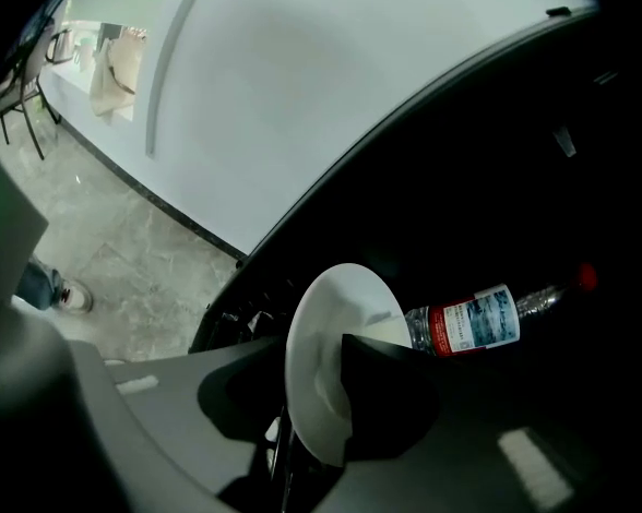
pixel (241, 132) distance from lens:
12.8 inches
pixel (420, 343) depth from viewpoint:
6.0 inches
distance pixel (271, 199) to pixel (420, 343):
19.1 inches
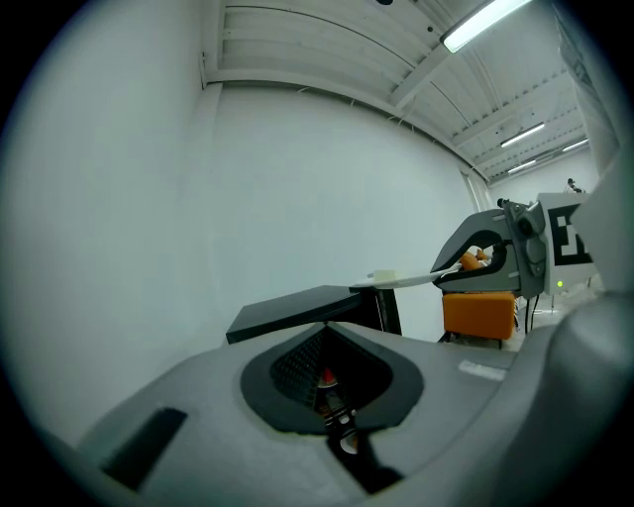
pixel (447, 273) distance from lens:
5.6 inches
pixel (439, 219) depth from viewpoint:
53.0 inches
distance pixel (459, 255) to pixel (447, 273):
1.0 inches
